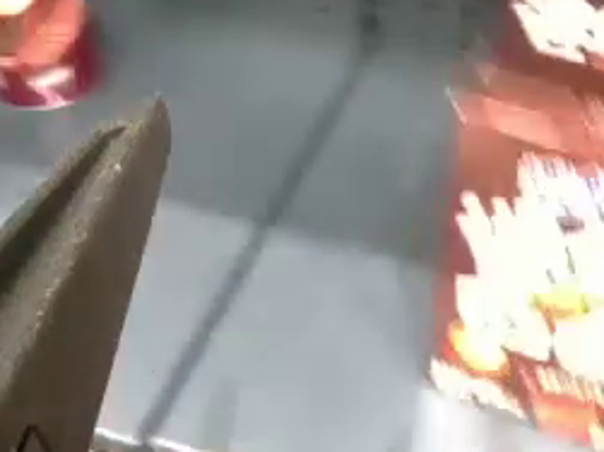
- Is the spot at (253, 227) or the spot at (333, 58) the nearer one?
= spot at (253, 227)
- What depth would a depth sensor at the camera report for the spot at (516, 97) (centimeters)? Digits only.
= 23.7
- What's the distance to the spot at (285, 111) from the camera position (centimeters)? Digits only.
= 45.9
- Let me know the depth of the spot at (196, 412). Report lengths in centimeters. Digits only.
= 33.3
